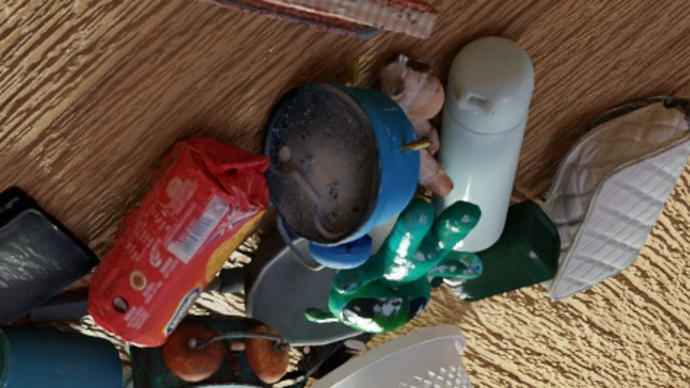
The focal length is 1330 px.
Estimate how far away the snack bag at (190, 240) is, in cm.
98.1
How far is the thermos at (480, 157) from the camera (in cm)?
106.9
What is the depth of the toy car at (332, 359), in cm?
127.0
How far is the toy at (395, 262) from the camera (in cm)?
106.6
